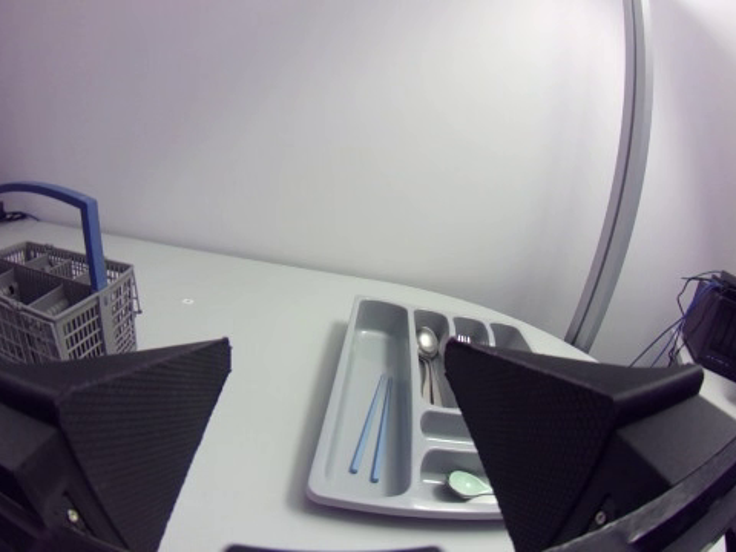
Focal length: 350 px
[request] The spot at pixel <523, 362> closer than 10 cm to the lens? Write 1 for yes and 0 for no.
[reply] 1
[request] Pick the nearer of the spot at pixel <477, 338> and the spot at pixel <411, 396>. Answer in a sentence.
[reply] The spot at pixel <411, 396> sits closer.
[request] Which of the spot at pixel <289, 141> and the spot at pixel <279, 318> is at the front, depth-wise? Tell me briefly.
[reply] the spot at pixel <279, 318>
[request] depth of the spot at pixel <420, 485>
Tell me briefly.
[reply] 28.4 cm.
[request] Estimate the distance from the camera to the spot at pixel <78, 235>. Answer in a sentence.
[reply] The camera is 67.5 cm from the spot at pixel <78, 235>.
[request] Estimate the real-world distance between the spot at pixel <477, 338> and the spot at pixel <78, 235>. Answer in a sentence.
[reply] I'd say 95.8 cm.
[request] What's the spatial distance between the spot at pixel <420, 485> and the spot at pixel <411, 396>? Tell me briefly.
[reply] 9.8 cm or so.
